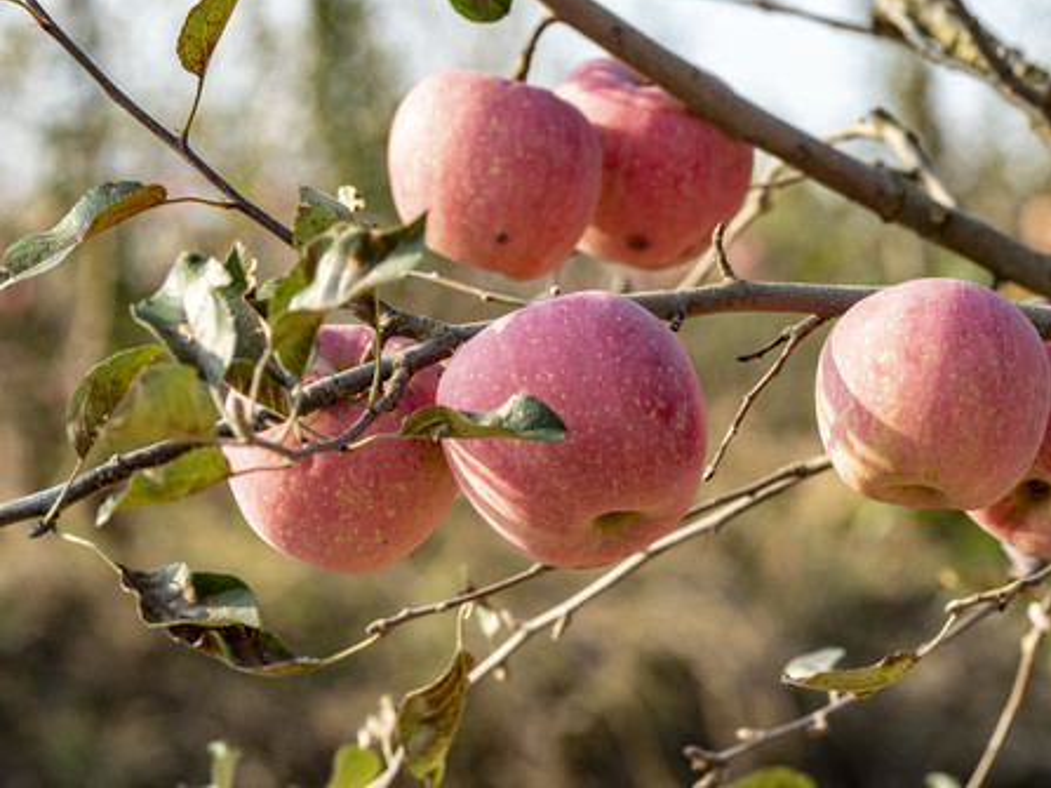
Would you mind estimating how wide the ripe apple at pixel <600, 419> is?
3.0 in
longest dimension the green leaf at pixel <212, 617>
3.3 in
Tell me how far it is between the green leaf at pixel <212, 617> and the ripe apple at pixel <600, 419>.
4.8 in
